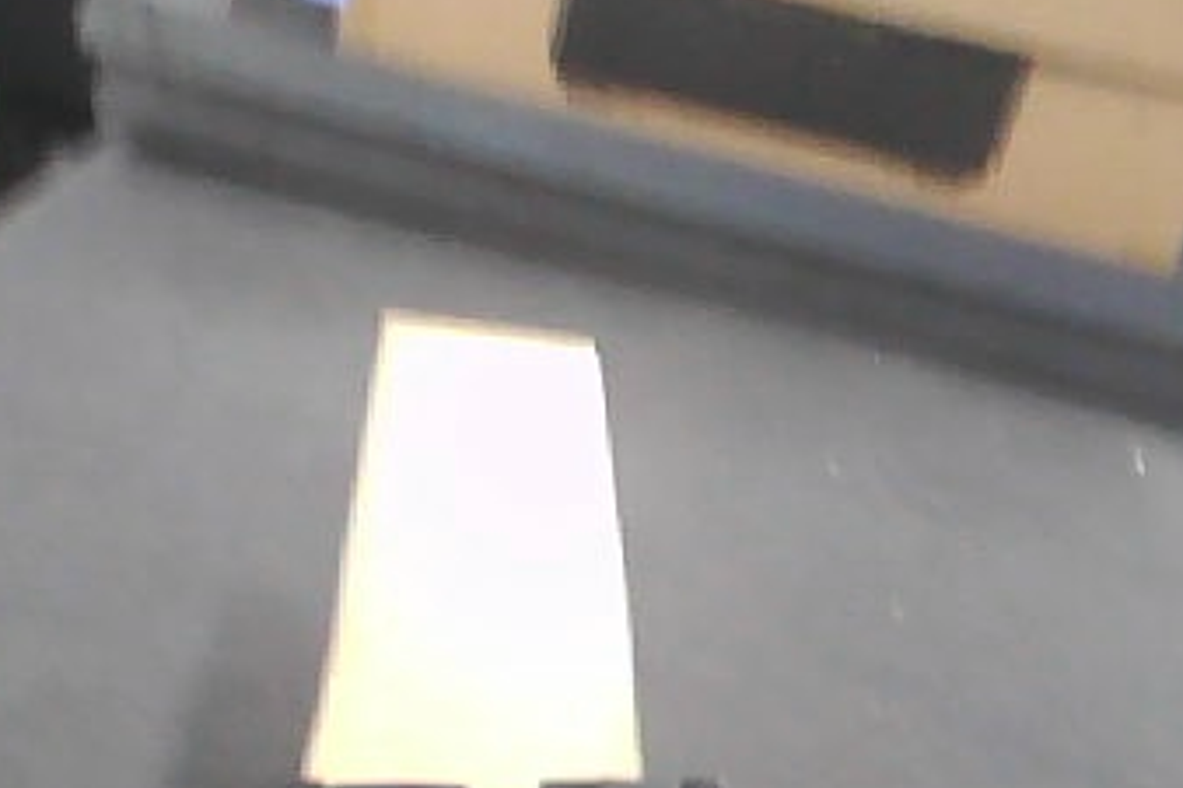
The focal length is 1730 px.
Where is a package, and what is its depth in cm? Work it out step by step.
Pixel: (474, 534)
Opposite edges: (338, 583), (631, 633)
Size in the image = √((631 - 338)² + (633 - 583)²) = 297 px
True size ≈ 5.5 cm
Depth = focal length · true size / size in the image = 1730 · 5.5 / 297 = 32.0 cm
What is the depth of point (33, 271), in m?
0.767
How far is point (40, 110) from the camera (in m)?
1.352
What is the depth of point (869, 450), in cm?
78.9
